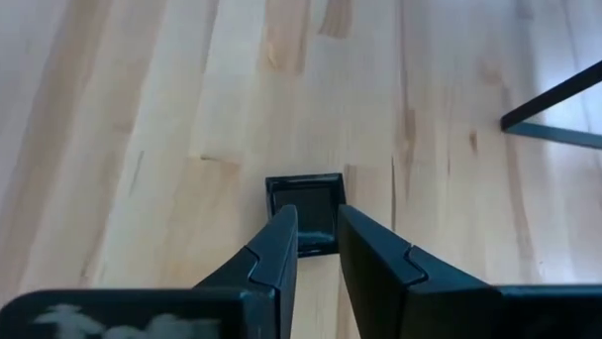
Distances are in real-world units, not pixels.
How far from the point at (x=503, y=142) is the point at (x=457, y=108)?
I'd say 2.2 inches.
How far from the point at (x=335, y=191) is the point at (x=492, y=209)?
I'd say 6.1 inches.
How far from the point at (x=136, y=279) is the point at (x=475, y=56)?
I'd say 14.9 inches.
